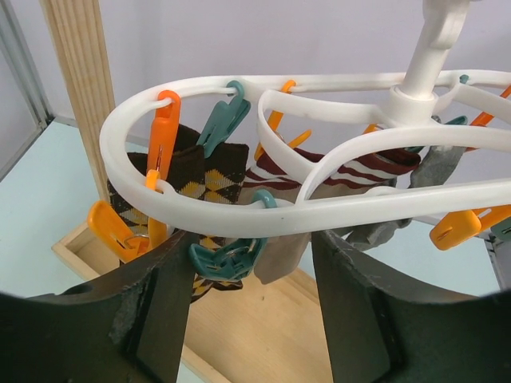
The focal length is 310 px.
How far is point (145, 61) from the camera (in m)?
0.580
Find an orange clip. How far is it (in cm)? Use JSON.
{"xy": [105, 223], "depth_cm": 13.8}
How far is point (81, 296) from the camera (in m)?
0.067
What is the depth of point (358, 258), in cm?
9.9
